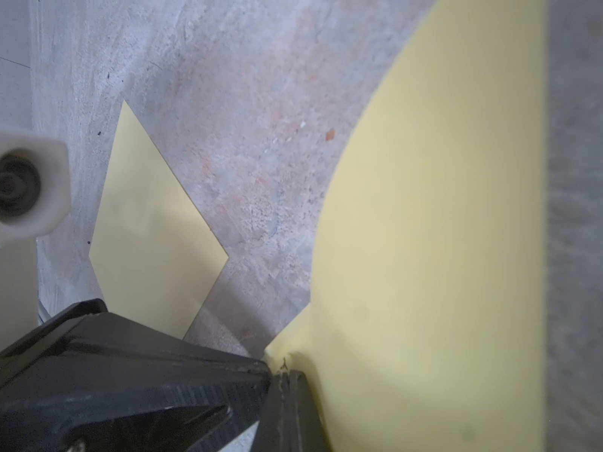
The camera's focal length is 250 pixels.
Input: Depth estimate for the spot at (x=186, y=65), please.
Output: 5 inches
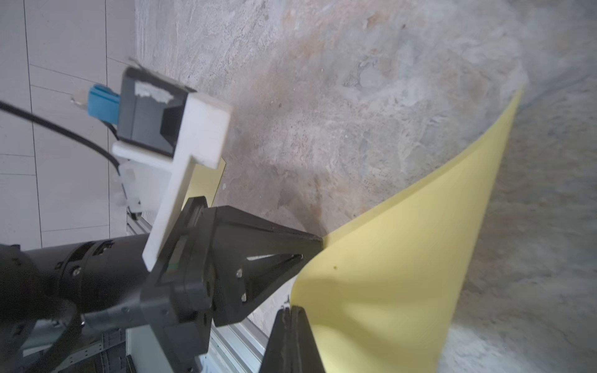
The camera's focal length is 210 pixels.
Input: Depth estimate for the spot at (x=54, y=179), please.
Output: 20 inches
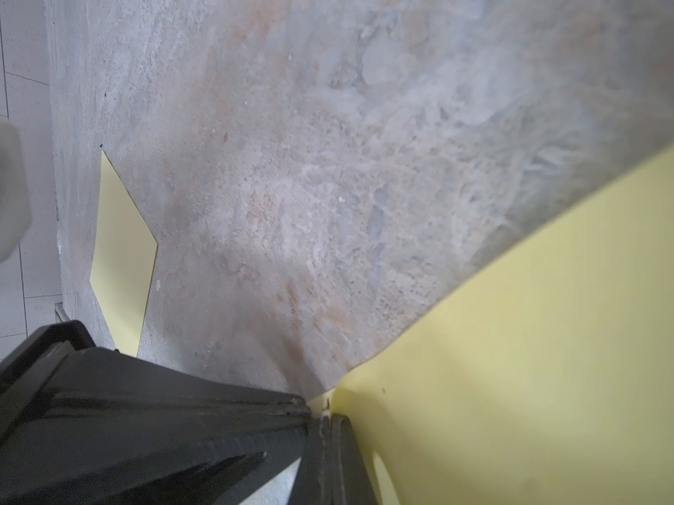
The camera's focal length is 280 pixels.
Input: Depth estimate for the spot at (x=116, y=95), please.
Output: 9 inches
